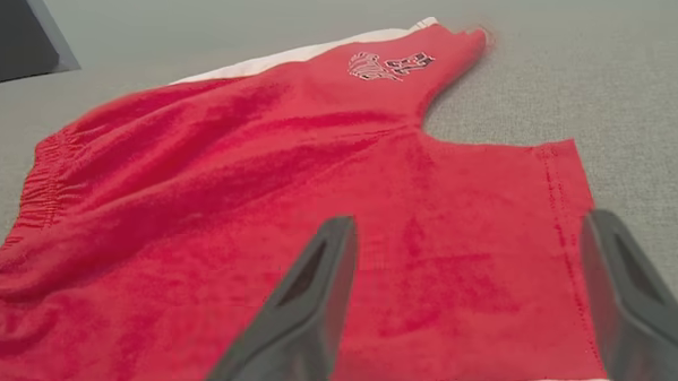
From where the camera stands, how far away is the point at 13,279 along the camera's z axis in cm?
27.3

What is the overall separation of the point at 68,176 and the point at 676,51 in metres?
0.371

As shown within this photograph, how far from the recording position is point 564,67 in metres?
0.346

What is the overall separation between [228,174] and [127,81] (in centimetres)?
27.4

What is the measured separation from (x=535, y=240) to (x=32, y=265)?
22.0 centimetres

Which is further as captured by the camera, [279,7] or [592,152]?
[279,7]

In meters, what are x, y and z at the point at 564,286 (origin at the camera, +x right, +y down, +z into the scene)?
(0.086, 0.038, 0.205)

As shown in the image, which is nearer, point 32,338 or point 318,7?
point 32,338

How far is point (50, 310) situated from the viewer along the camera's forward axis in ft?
0.872

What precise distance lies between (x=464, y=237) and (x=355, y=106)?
0.136 metres

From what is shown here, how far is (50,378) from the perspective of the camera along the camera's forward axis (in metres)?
0.241

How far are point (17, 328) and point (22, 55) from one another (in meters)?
1.844

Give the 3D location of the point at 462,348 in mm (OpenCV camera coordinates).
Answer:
(44, 58, 198)

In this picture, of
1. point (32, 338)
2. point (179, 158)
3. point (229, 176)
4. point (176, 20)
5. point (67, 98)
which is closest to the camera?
point (32, 338)

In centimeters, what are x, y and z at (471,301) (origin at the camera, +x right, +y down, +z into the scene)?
(5.1, 4.4, 21.3)

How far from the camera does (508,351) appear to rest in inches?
7.55

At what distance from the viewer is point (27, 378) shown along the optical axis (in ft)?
0.790

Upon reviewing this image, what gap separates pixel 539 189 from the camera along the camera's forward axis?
0.805 feet

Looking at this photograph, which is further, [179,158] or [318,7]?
[318,7]

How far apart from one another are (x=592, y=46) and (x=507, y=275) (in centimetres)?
22.5

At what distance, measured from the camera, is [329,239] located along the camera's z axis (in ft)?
0.325

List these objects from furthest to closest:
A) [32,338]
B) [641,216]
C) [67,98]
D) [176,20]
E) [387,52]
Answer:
[176,20] > [67,98] > [387,52] > [32,338] > [641,216]

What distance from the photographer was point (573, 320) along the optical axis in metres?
0.193
